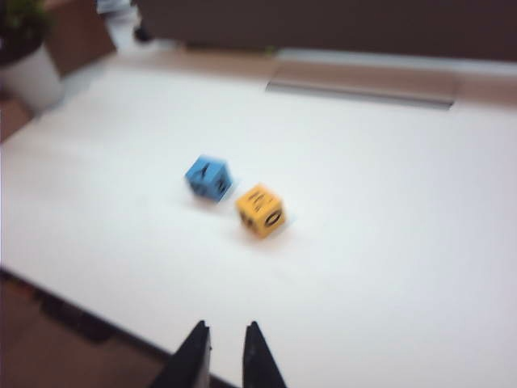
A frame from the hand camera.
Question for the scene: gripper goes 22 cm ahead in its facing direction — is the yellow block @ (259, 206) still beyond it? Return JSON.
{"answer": true}

